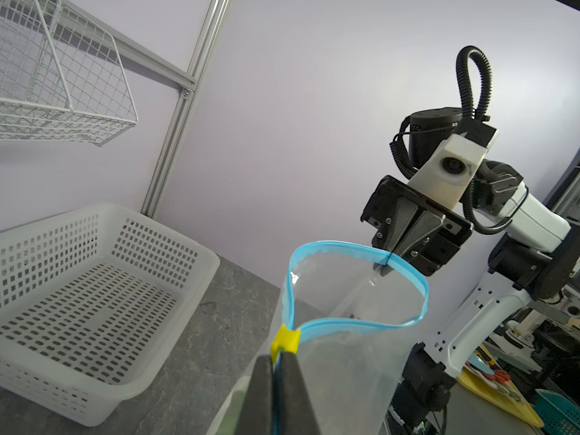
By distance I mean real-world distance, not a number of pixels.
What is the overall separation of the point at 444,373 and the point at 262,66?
78.6cm

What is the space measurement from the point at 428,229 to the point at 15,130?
1.306 ft

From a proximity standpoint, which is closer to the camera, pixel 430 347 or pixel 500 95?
pixel 430 347

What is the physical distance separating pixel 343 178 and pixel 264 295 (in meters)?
0.39

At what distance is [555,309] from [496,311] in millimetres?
527

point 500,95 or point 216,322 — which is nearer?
point 216,322

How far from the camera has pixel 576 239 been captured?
18.75 inches

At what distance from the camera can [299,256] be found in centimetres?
18.3

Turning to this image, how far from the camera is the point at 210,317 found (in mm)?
558

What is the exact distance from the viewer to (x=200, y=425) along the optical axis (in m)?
0.37

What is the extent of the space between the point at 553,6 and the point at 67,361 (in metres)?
1.20

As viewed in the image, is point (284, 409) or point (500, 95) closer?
point (284, 409)

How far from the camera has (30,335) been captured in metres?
0.34

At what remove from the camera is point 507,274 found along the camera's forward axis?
1.710 ft

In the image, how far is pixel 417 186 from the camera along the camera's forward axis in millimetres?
296

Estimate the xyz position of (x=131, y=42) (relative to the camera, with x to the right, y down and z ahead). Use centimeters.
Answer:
(-28.3, -29.3, 46.3)

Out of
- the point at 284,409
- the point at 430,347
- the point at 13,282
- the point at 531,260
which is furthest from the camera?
the point at 430,347

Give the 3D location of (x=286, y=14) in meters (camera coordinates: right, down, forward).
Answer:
(-0.011, -0.509, 0.728)

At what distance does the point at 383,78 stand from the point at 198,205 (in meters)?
0.63

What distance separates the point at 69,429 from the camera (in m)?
0.29

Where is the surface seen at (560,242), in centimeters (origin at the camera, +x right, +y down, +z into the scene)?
(44.5, 3.8, 48.6)

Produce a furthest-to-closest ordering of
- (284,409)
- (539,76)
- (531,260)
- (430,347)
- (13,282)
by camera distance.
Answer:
(539,76)
(430,347)
(531,260)
(13,282)
(284,409)

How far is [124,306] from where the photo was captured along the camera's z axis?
461mm
